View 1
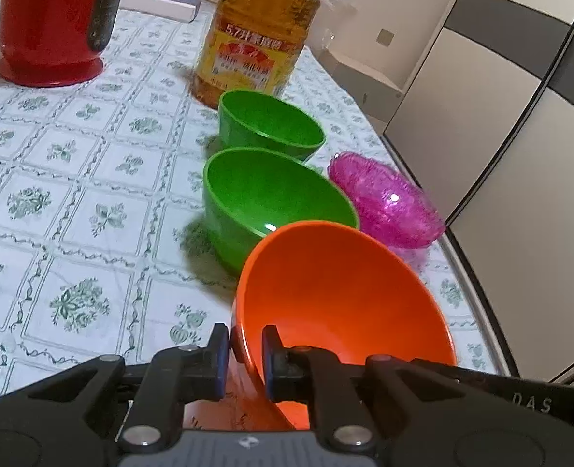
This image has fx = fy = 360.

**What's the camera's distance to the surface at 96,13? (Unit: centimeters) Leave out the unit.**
41.9

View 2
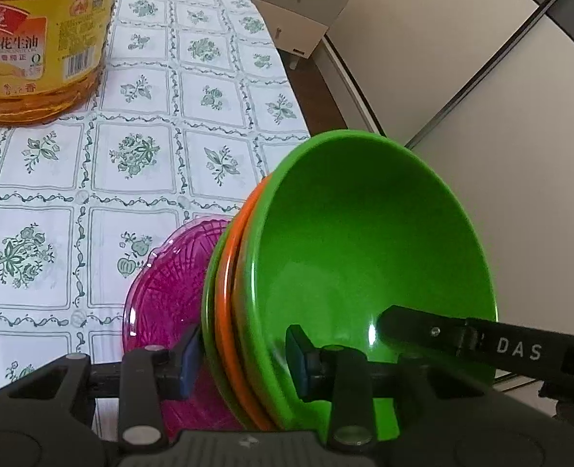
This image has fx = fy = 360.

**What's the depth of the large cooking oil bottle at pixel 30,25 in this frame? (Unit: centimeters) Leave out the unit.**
18.8

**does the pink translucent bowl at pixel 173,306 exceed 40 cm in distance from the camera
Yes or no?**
No.

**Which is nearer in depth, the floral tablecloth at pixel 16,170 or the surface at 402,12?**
floral tablecloth at pixel 16,170

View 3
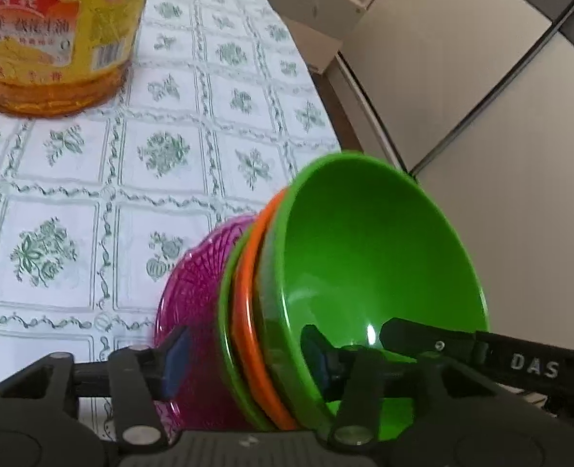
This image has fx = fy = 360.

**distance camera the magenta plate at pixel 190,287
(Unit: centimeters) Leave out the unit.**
19.2

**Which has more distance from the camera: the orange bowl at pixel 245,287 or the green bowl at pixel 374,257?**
green bowl

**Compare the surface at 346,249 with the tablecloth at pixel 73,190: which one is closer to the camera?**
surface at 346,249

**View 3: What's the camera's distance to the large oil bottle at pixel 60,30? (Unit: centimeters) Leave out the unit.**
20.0

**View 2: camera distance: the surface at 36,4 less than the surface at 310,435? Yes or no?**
No.

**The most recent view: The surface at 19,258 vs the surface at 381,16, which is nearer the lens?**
surface at 19,258

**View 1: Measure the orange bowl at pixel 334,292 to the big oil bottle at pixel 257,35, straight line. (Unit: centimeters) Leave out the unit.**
45.9

